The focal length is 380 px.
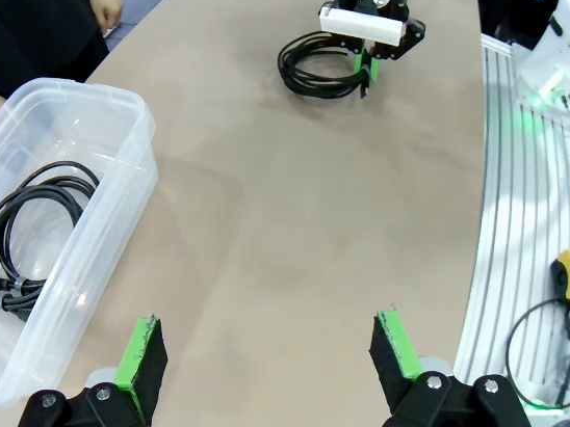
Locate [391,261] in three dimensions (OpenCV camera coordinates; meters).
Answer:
(0.115, 0.051, 0.393)

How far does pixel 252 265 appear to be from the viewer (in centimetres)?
38.8

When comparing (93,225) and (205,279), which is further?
(205,279)

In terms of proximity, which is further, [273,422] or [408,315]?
[408,315]

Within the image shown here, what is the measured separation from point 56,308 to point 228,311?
0.167m

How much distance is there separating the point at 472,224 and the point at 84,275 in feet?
1.394

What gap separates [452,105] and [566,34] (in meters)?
0.421

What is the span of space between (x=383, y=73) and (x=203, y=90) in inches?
10.42

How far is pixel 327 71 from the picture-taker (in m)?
0.521

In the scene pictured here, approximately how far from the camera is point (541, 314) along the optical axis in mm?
504

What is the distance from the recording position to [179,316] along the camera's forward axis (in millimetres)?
362

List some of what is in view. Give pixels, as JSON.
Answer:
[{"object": "clear bin", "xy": [136, 117]}]

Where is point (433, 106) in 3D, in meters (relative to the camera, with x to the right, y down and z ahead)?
(0.213, -0.153, 0.497)

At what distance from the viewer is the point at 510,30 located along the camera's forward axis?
5.845 ft

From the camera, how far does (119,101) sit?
34.6 cm

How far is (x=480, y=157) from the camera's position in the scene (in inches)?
18.11

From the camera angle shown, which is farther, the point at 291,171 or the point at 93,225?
the point at 291,171

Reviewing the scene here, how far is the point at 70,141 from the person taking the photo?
43.8 cm
